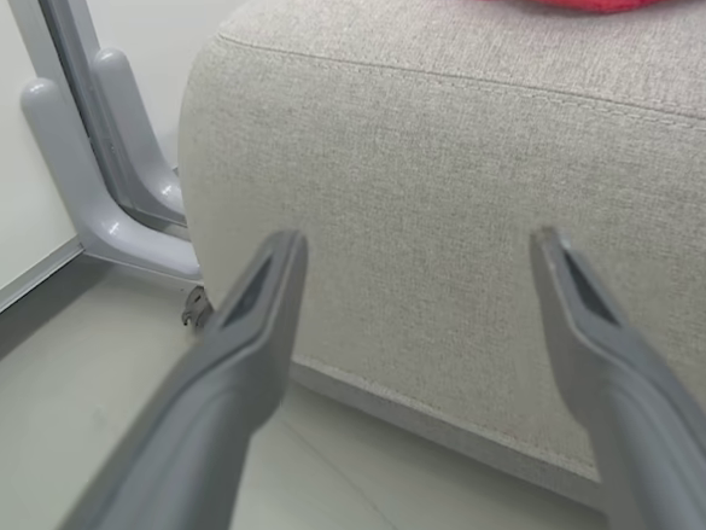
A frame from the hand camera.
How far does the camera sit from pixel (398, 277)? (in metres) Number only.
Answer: 0.326
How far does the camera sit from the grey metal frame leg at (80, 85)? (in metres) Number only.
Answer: 0.606
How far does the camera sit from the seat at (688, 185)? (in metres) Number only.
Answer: 0.223
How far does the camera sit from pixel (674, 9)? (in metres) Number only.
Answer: 0.252
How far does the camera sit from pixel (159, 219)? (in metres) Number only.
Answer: 0.694
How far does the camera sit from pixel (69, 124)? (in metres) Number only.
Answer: 0.599
